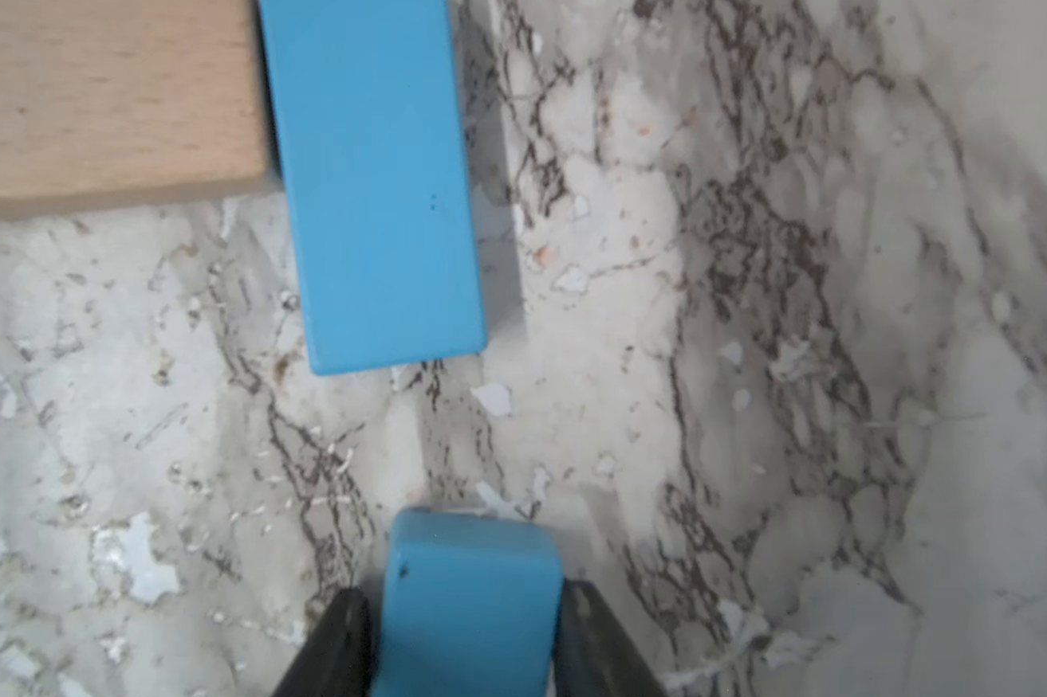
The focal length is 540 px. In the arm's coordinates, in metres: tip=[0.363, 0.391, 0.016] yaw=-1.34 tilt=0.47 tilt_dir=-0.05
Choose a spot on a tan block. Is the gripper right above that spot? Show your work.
Tan block: at (68, 93)
Where the gripper would land: (455, 620)
Offset right in the image ≈ -0.058 m
Offset up in the image ≈ 0.079 m
Image right, in the arm's axes = (cos(yaw), sin(yaw)) = (cos(-1.34), sin(-1.34)) = (0.229, -0.973)
Image up, in the arm's axes = (-sin(yaw), cos(yaw)) = (0.973, 0.229)
Move = offset right × image right + offset up × image up = -0.058 × (0.229, -0.973) + 0.079 × (0.973, 0.229) = (0.064, 0.075) m
New position = tip + move = (0.363, 0.391) + (0.064, 0.075) = (0.427, 0.466) m
Distance to move = √(0.064² + 0.075²) = 0.099 m
Lined up (within 0.02 m)? 0.099 ≥ 0.02, so no
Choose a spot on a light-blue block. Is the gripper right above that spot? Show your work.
Light-blue block: at (355, 24)
Where the gripper would land: (455, 620)
Offset right in the image ≈ -0.018 m
Offset up in the image ≈ 0.091 m
Image right, in the arm's axes = (cos(yaw), sin(yaw)) = (cos(-1.34), sin(-1.34)) = (0.229, -0.973)
Image up, in the arm's axes = (-sin(yaw), cos(yaw)) = (0.973, 0.229)
Move = offset right × image right + offset up × image up = -0.018 × (0.229, -0.973) + 0.091 × (0.973, 0.229) = (0.084, 0.038) m
New position = tip + move = (0.363, 0.391) + (0.084, 0.038) = (0.447, 0.429) m
Distance to move = √(0.084² + 0.038²) = 0.092 m
Lined up (within 0.02 m)? 0.092 ≥ 0.02, so no
